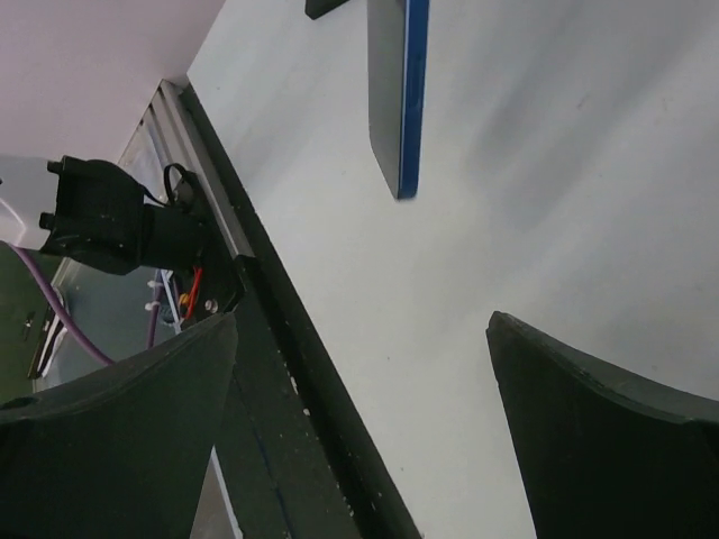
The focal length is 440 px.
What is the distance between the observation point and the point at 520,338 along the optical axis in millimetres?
122

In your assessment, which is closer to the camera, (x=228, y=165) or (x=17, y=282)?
(x=228, y=165)

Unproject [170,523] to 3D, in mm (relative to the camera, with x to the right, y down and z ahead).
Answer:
(-45, 58, 101)

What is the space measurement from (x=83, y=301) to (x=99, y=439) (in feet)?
2.456

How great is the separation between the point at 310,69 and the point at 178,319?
0.980 feet

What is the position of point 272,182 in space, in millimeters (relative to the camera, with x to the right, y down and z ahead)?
(-88, -86, 420)

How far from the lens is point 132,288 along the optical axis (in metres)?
0.583

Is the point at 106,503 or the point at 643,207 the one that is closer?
the point at 106,503

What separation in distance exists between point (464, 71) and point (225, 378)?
0.843 feet

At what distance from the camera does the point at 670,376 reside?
19.5 centimetres

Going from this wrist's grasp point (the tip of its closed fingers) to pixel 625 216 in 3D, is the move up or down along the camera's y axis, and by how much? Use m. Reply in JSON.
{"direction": "up", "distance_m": 0.045}

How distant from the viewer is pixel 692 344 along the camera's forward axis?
0.191 meters

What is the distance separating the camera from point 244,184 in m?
0.451

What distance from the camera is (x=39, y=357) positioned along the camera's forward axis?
29.88 inches

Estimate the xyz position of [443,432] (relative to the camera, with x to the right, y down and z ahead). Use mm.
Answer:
(47, 96, 262)

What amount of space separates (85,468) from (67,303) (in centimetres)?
82.5

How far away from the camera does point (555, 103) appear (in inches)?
9.85

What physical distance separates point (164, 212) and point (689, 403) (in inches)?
17.32

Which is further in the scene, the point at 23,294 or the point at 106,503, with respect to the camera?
the point at 23,294

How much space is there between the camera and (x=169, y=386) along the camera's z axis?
10.0 cm

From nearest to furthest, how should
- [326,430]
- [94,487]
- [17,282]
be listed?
[94,487] → [326,430] → [17,282]

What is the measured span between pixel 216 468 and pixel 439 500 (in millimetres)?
232

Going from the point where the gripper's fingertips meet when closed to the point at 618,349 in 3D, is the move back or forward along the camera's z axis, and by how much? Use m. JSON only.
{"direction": "forward", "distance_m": 0.060}

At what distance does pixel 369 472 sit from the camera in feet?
0.963

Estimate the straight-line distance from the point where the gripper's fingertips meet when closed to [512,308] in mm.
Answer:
130

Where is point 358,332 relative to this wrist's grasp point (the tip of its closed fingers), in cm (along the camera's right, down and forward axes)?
(-0.3, 2.7, 16.9)

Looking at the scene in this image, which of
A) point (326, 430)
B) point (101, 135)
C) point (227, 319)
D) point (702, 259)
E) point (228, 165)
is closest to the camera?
point (227, 319)
